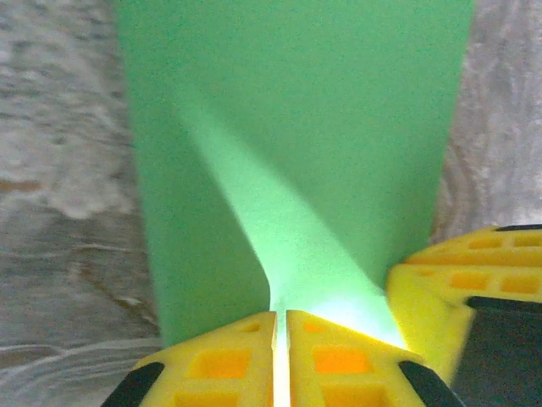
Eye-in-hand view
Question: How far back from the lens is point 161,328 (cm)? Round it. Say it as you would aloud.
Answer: Eight centimetres

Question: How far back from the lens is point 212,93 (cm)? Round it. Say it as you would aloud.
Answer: Six centimetres

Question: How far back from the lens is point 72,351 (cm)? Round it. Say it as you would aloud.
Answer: Seven centimetres

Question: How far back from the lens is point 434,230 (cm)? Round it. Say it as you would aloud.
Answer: Twelve centimetres

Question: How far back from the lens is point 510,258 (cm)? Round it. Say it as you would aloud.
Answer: Ten centimetres

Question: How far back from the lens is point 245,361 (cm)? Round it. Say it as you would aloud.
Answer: Seven centimetres

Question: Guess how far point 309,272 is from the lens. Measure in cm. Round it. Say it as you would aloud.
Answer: Nine centimetres

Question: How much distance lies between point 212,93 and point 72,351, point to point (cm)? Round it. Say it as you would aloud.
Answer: Six centimetres

